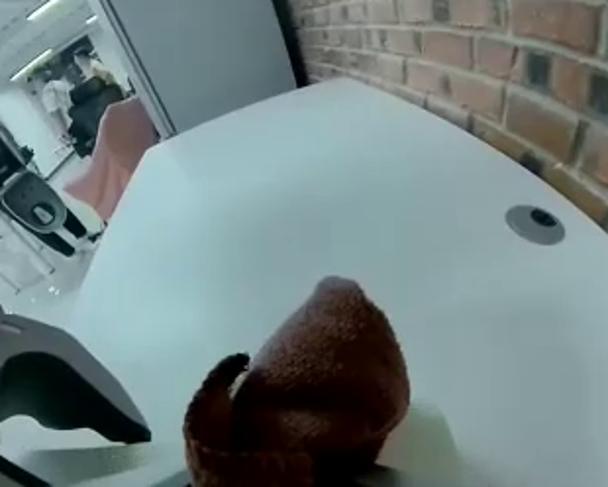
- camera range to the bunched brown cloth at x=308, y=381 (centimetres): 7.5
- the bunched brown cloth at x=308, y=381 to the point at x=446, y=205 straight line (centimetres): 28.6
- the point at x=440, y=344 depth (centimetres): 19.2
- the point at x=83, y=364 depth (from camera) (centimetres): 13.2
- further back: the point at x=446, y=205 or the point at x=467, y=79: point at x=467, y=79
